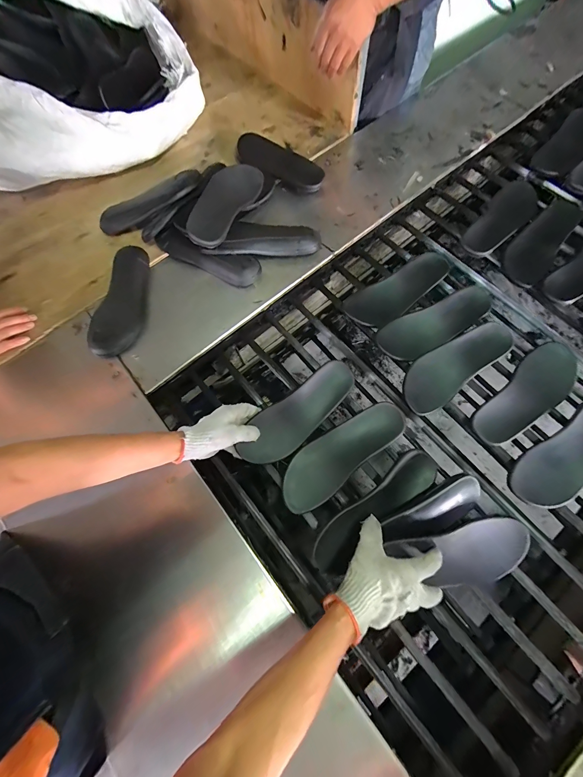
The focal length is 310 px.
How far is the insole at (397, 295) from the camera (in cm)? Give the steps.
Endpoints: (351, 318), (449, 262)
Actual span ~ 23.6 cm
Span in the image = sqrt((449 - 351)**2 + (318 - 262)**2) = 113 px
Distance from the camera = focal length * actual span / span in the image = 310 * 23.6 / 113 = 64.7 cm
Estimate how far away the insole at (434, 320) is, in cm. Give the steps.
Endpoints: (384, 351), (488, 294)
Actual span ~ 23.3 cm
Span in the image = sqrt((488 - 384)**2 + (351 - 294)**2) = 119 px
Distance from the camera = focal length * actual span / span in the image = 310 * 23.3 / 119 = 60.7 cm
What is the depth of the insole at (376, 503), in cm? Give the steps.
Endpoints: (317, 566), (429, 455)
Actual span ~ 25.6 cm
Span in the image = sqrt((429 - 317)**2 + (566 - 455)**2) = 158 px
Distance from the camera = focal length * actual span / span in the image = 310 * 25.6 / 158 = 50.2 cm
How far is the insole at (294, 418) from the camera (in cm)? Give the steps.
Endpoints: (247, 461), (345, 363)
Actual span ~ 24.4 cm
Span in the image = sqrt((345 - 247)**2 + (461 - 363)**2) = 139 px
Distance from the camera = focal length * actual span / span in the image = 310 * 24.4 / 139 = 54.4 cm
